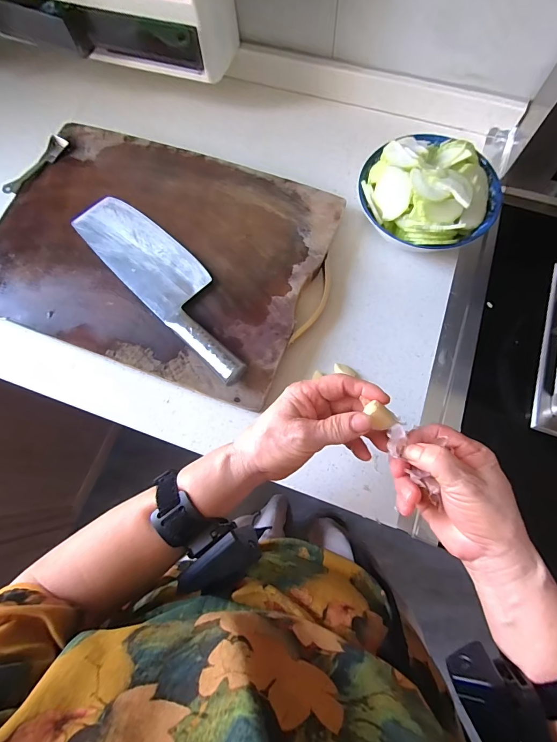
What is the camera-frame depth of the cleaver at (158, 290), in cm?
41.7
